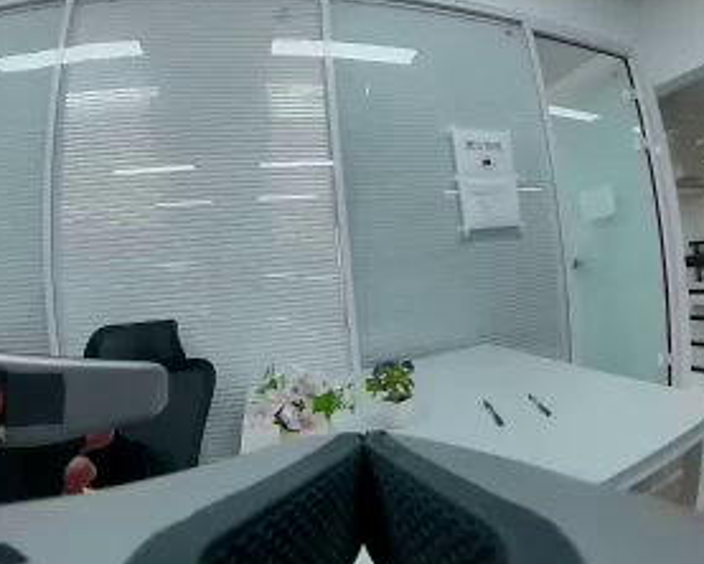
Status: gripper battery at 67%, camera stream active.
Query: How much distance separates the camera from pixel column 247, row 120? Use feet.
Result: 4.5
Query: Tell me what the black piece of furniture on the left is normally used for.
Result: It is a chair, normally used for sitting on.
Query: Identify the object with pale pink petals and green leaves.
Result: It is a bunch of pink flowers with green leaves.
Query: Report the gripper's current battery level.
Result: 67%
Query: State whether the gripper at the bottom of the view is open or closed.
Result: The gripper is closed, with its two fingertips touching.
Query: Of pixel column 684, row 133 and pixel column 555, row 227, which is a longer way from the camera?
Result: pixel column 684, row 133
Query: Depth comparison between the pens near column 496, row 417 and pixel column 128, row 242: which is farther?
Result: pixel column 128, row 242
